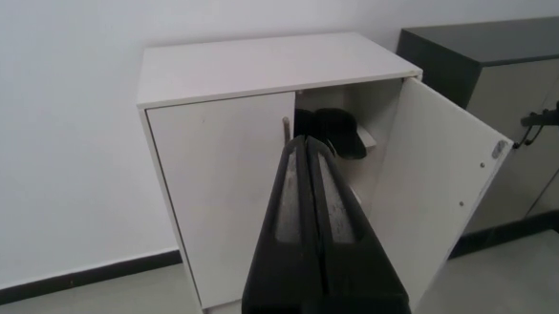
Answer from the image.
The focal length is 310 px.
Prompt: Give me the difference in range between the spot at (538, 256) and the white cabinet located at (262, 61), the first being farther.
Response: Around 68.6 cm deeper.

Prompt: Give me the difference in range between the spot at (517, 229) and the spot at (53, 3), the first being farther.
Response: Around 66.4 cm deeper.

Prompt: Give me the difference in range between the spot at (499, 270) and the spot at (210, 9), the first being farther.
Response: Around 55.6 cm deeper.

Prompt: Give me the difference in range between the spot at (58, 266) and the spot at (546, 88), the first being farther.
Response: Around 23.6 cm deeper.

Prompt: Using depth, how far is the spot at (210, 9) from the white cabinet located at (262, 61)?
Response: The distance is about 18.6 cm.

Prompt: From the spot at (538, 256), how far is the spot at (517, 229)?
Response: It comes to 15.5 cm.

